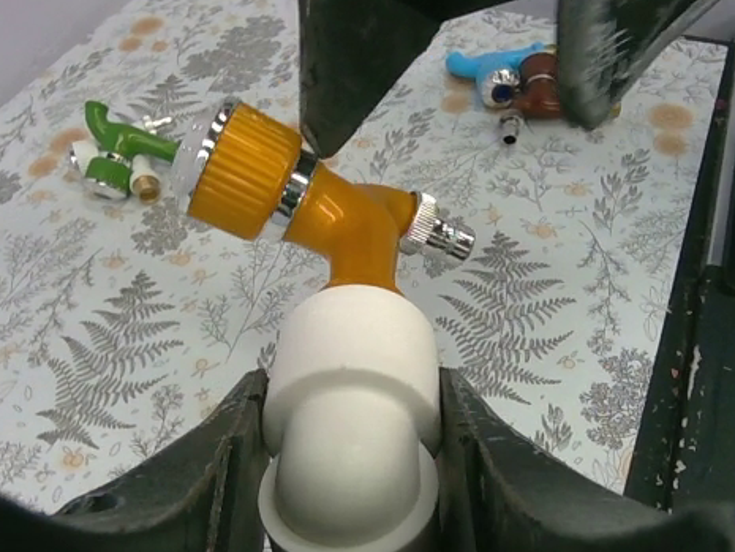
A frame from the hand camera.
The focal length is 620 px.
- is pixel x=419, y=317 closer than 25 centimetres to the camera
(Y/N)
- Y.
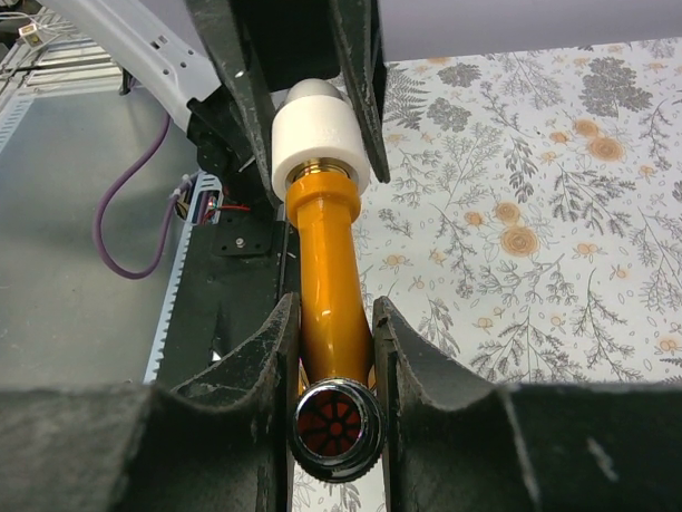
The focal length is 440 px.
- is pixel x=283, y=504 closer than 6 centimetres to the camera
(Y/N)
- N.
